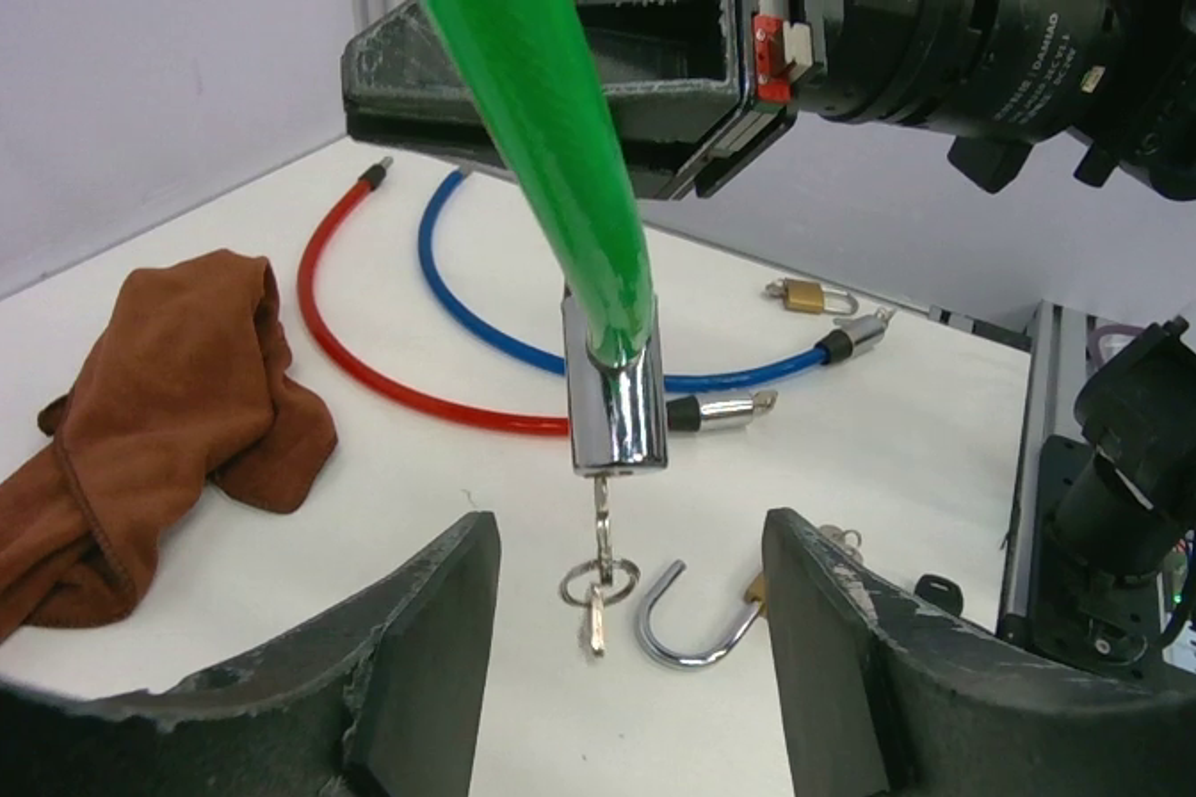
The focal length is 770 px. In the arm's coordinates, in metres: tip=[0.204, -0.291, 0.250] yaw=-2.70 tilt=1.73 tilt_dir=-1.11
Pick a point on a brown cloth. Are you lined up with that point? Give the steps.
Brown cloth: pixel (182, 410)
Where the gripper would land if lowered vertically: (632, 525)
Offset right in the picture ~ -0.258 m
Offset up in the picture ~ 0.252 m
Picture right, in the arm's axes = (cos(yaw), sin(yaw)) = (cos(-2.70), sin(-2.70)) = (-0.904, -0.427)
Picture up, in the arm's axes = (-sin(yaw), cos(yaw)) = (0.427, -0.904)
Move = offset right * picture right + offset up * picture up = -0.258 * (-0.904, -0.427) + 0.252 * (0.427, -0.904) = (0.341, -0.118) m
Target = tip + move = (0.204, -0.291) + (0.341, -0.118) = (0.545, -0.409) m
Length of the move = sqrt(0.341**2 + (-0.118)**2) = 0.361 m
Lined up (within 0.02 m)? 0.361 >= 0.02, so no
